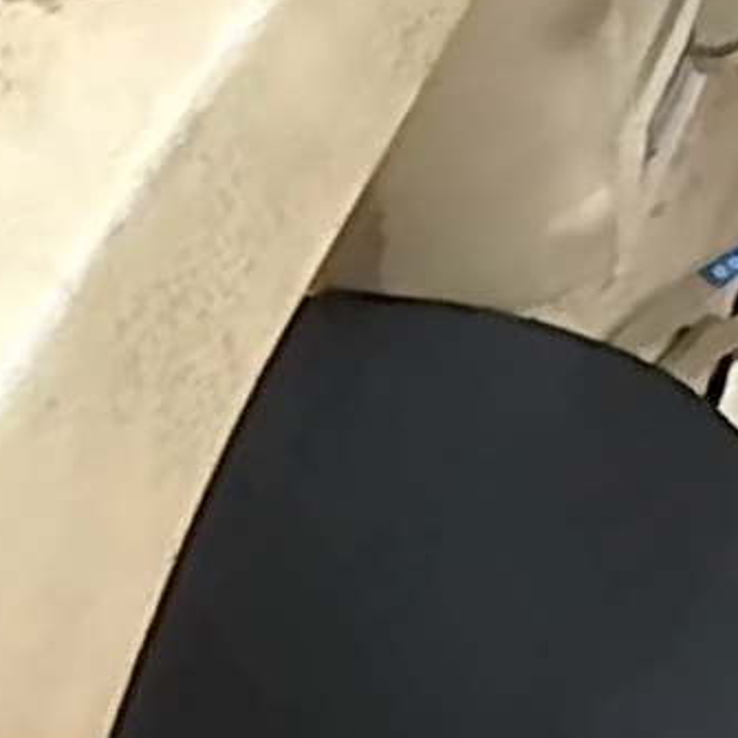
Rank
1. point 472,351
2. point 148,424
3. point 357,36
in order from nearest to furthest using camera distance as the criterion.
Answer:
point 148,424
point 357,36
point 472,351

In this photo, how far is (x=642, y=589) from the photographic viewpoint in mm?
389

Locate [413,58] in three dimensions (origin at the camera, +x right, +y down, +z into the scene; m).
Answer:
(0.006, -0.046, 0.246)

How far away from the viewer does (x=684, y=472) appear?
1.334 feet

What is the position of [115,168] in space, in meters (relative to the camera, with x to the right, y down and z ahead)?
(-0.029, -0.023, 0.194)

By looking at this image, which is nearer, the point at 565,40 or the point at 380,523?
the point at 565,40

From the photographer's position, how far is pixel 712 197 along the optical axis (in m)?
0.473

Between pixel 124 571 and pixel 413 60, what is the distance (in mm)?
87

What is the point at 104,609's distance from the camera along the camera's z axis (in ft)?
0.667

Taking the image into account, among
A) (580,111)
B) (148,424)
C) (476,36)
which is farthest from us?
(580,111)

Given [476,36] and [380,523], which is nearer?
[476,36]

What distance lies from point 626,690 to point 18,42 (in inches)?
9.05

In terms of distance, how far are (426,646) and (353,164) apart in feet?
0.562

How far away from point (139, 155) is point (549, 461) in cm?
23.2

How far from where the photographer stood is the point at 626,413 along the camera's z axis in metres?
0.420

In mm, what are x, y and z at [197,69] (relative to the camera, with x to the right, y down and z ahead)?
(-21, -36, 203)

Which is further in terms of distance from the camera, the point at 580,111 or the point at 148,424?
the point at 580,111

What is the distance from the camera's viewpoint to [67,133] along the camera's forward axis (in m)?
0.194

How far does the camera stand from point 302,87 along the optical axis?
0.718 feet

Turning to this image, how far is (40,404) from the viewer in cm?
18.5

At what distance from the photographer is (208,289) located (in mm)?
207

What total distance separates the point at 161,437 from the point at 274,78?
0.048 meters

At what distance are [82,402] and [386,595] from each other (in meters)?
0.202
